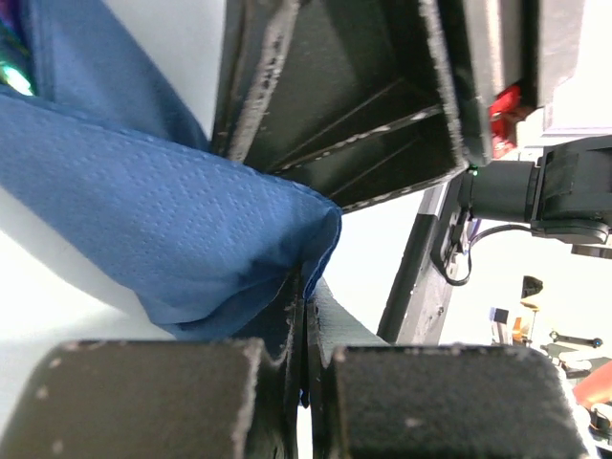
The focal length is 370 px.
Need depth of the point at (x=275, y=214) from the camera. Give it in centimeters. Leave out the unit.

9.6

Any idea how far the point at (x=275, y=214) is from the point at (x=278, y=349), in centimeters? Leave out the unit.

3.6

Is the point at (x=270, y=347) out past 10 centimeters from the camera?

No.

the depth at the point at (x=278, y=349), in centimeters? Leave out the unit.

7.2

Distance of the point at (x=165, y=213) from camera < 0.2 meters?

Yes.

